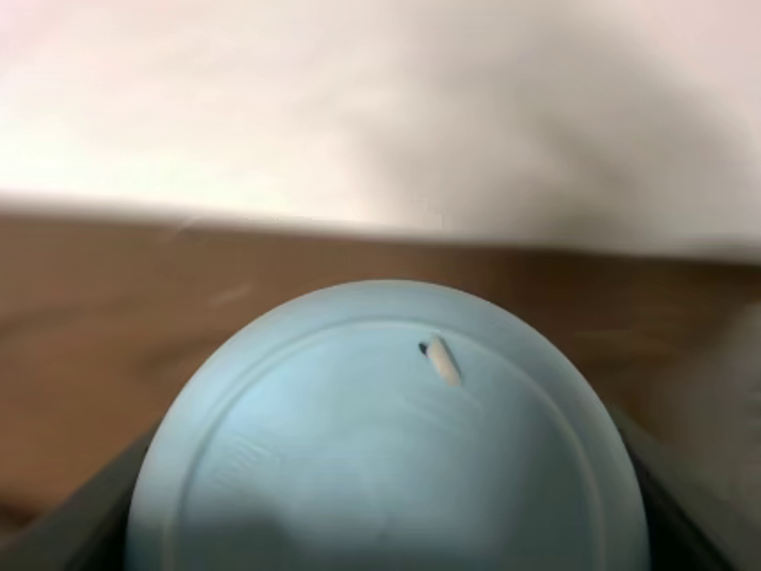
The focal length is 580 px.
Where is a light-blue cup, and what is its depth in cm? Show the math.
Pixel: (339, 463)
Opposite edges: (160, 425), (612, 425)
Size in pixels = 612 - 160 = 452 px
Real size: about 5.6 cm
Depth = focal length * real size / size in pixels = 580 * 5.6 / 452 = 7.2 cm
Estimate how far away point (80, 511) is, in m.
0.07
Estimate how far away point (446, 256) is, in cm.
37.2
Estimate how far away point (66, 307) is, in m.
0.37
